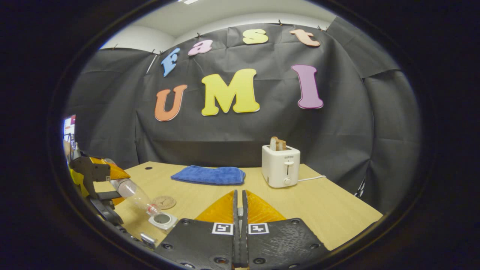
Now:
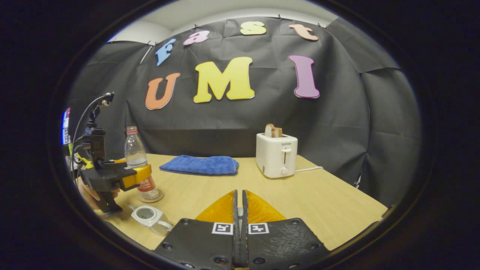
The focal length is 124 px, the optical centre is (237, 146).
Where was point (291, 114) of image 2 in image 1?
[295, 125]
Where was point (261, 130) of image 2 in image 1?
[266, 142]
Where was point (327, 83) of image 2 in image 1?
[330, 91]
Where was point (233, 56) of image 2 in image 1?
[238, 68]
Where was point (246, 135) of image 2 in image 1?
[253, 147]
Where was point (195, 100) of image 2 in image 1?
[203, 113]
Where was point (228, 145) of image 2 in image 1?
[236, 156]
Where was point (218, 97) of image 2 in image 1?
[225, 110]
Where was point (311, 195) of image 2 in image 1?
[311, 204]
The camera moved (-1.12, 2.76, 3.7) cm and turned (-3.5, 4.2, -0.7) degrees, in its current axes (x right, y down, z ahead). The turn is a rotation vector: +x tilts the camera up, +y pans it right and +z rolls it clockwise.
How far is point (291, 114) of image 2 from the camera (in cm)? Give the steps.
Match in image 1: (295, 125)
Lens distortion: too large to triangulate
Estimated depth ≈ 58.9 cm
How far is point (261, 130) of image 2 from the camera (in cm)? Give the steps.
Match in image 1: (266, 142)
Lens distortion: small
With the camera's turn undone = (266, 142) rotated by (3.5, -4.2, 0.7) degrees = (257, 135)
Shift in y = 135 - 130 = 5 px, too small to triangulate
Estimated depth ≈ 65.0 cm
